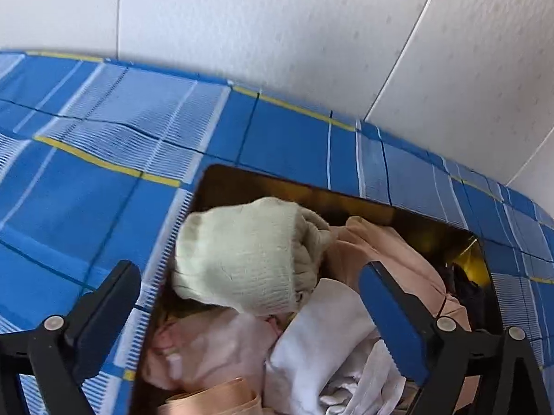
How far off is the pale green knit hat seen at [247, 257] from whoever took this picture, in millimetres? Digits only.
139
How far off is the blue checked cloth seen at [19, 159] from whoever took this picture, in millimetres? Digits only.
221
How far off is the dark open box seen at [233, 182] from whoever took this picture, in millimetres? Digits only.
231
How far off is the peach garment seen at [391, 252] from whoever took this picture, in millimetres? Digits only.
191
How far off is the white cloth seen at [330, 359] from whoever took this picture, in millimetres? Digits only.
121
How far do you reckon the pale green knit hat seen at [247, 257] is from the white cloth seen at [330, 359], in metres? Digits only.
0.071
